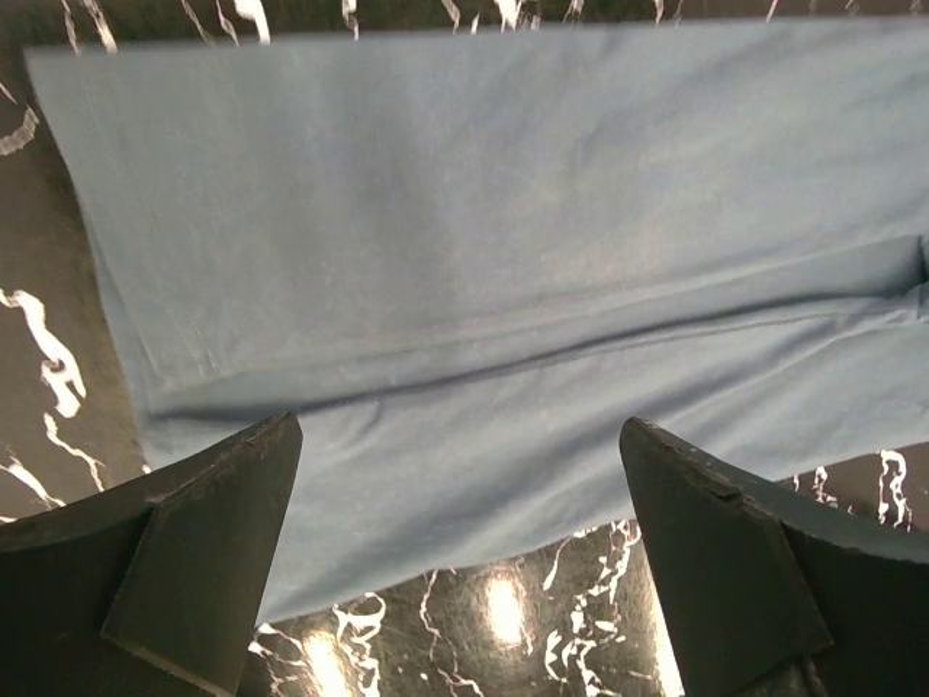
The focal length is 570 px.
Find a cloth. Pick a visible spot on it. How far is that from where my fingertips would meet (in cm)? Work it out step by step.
Where the fingertips would meet: at (459, 427), depth ≈ 14.9 cm
Cloth: at (479, 247), depth ≈ 25.5 cm
Forward = object depth - fingertip depth = 25.5 - 14.9 = 10.6 cm
Right of the fingertips ≈ 0.8 cm
Down from the fingertips ≈ -6.7 cm
Straight-line distance = √(forward² + right² + down²) = √(10.6² + 0.8² + (-6.7)²) = 12.6 cm
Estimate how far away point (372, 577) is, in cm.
28.4
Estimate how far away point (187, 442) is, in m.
0.25
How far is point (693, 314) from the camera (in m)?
0.29
